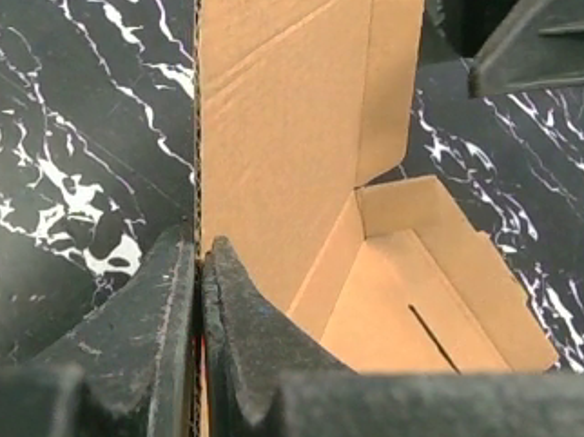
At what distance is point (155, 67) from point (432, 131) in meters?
0.200

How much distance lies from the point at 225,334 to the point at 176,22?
34.4 cm

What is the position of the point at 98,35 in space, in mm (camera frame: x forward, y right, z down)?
(369, -104, -99)

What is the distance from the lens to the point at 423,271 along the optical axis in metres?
0.383

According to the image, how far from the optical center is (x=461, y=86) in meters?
0.530

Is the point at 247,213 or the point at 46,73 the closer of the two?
the point at 247,213

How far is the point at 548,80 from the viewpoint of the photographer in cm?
31.1

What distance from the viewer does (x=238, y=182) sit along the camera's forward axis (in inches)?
6.76

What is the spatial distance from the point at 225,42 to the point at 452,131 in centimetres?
37.1

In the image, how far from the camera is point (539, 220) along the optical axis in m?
0.502

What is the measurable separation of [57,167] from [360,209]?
0.147m

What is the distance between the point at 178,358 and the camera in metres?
0.090

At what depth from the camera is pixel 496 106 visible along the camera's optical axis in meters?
0.542

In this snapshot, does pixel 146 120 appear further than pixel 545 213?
No

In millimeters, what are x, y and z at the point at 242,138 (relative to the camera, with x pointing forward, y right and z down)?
(169, -12, -19)

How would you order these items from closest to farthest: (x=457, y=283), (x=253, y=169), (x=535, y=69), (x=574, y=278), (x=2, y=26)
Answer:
(x=253, y=169) → (x=535, y=69) → (x=2, y=26) → (x=457, y=283) → (x=574, y=278)

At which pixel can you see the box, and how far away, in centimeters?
[292, 86], 20.5 centimeters

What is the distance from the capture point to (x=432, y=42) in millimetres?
386
